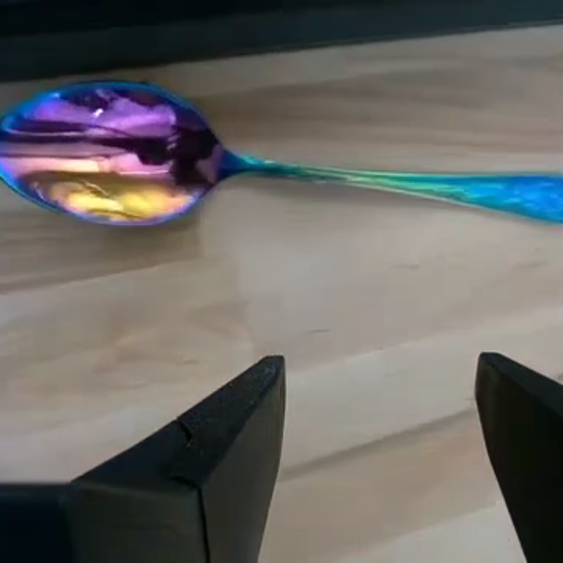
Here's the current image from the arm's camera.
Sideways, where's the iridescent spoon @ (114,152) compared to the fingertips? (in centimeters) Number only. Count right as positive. -6.2
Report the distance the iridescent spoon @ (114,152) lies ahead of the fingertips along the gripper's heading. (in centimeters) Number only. 2.4
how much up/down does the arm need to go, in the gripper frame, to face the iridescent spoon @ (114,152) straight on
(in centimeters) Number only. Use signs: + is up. 4.5
